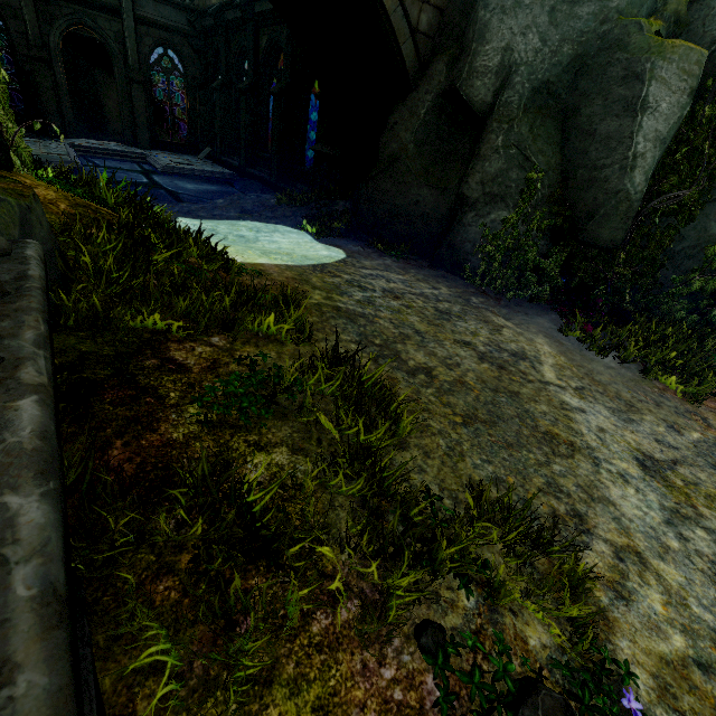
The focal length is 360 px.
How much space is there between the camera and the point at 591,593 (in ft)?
7.01

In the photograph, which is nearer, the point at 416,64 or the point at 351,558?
the point at 351,558

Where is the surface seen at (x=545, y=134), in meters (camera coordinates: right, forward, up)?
(3.44, 6.57, 4.09)

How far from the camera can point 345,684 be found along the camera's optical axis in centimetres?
142

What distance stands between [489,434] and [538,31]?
705 cm

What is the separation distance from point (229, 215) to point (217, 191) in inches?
200

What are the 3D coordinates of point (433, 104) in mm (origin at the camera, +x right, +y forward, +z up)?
(1528, 7246, 5129)

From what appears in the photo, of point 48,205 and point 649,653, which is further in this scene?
point 48,205

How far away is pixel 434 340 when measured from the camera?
4.73m

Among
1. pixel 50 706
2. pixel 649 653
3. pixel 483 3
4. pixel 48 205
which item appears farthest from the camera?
pixel 483 3

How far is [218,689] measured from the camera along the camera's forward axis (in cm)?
129

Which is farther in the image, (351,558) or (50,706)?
(351,558)

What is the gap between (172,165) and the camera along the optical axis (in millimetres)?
15695

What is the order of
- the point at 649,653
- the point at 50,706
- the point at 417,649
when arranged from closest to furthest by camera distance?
the point at 50,706
the point at 417,649
the point at 649,653

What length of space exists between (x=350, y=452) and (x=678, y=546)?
2.63 m

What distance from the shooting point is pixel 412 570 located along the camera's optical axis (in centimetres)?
182

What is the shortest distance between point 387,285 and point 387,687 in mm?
5674

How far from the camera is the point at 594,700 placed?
5.41 ft

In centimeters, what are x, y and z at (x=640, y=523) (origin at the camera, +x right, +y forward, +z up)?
(222, 282, -130)

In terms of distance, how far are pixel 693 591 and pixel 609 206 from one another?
6.00 m

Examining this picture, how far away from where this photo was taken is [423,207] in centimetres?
802

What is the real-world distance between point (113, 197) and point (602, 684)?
6055mm

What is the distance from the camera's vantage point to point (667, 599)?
2.27 metres
